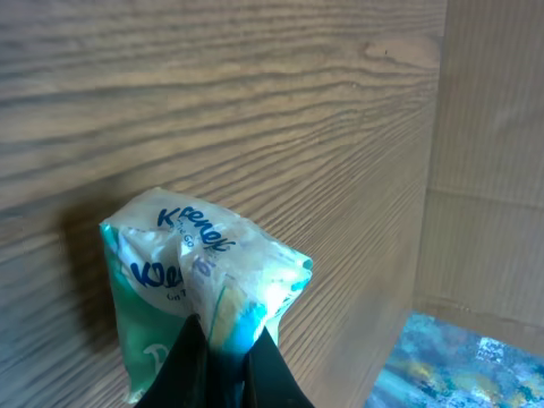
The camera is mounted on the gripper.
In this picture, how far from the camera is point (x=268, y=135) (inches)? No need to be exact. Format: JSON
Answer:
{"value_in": 7}
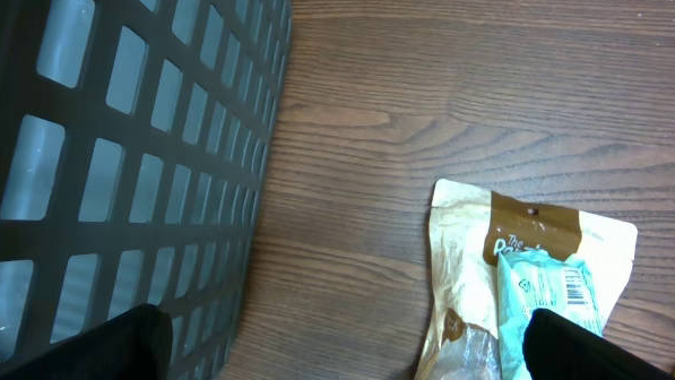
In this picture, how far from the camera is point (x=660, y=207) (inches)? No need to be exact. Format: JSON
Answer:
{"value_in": 11}
